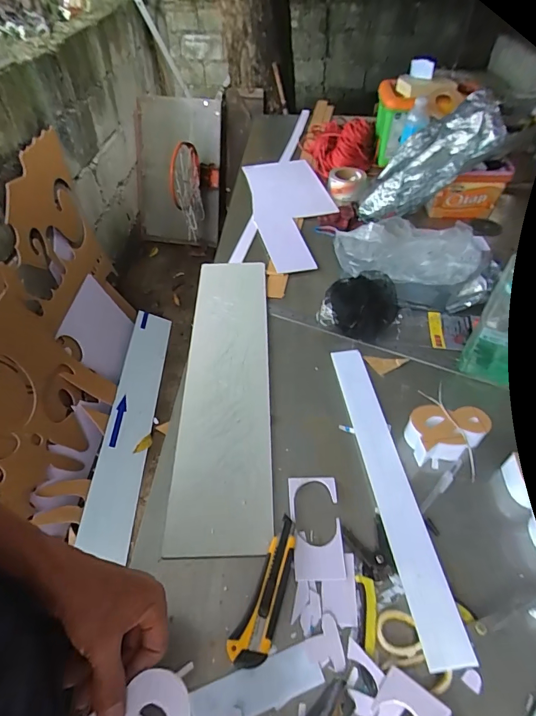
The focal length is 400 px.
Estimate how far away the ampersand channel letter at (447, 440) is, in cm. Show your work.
Edges: (403, 431), (489, 431)
Physical size across the line of sight ≈ 12.5 cm
Size in pixels = 489 - 403 = 86 px
Depth = focal length * physical size / size in pixels = 400 * 12.5 / 86 = 58.1 cm
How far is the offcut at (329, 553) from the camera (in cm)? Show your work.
Edges: (312, 477), (321, 582)
Physical size across the line of sight ≈ 13.4 cm
Size in pixels = sqrt((321 - 312)^2 + (582 - 477)^2) = 105 px
Depth = focal length * physical size / size in pixels = 400 * 13.4 / 105 = 51.0 cm
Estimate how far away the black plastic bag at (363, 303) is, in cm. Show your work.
Edges: (319, 309), (400, 309)
Physical size across the line of sight ≈ 15.8 cm
Size in pixels = 400 - 319 = 81 px
Depth = focal length * physical size / size in pixels = 400 * 15.8 / 81 = 78.0 cm
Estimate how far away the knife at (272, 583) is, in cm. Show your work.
Edges: (294, 526), (233, 664)
Physical size across the line of sight ≈ 17.3 cm
Size in pixels = sqrt((294 - 233)^2 + (664 - 526)^2) = 151 px
Depth = focal length * physical size / size in pixels = 400 * 17.3 / 151 = 45.8 cm
